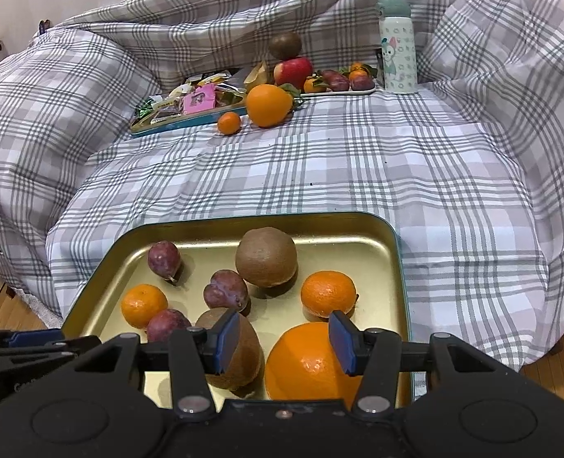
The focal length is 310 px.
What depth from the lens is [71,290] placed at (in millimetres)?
371

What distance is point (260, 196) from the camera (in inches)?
13.66

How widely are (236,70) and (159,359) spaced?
0.70 metres

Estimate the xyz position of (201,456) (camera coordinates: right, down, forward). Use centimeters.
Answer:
(-1.4, 3.9, 4.1)

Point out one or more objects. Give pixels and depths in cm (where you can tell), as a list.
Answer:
- small mandarin [229, 122]: 47.1 cm
- large orange [302, 362]: 14.2 cm
- bottle [397, 42]: 44.3 cm
- kiwi [237, 354]
- gold tray [373, 235]: 28.5 cm

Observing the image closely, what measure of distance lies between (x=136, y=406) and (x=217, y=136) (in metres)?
0.49

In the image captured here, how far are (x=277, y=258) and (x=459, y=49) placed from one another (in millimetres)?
458

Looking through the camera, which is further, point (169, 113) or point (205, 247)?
point (169, 113)

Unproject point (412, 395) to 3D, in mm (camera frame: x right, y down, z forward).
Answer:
(80, 101, 155)

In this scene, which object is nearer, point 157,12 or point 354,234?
point 354,234

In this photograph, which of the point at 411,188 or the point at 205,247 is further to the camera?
the point at 205,247

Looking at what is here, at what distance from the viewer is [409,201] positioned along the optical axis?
291 mm

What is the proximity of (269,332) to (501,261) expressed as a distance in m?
0.23

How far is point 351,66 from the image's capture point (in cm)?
56.8

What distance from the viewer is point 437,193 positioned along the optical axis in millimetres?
296

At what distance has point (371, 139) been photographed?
0.39 metres

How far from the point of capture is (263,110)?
451 millimetres

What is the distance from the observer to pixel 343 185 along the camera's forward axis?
0.33m
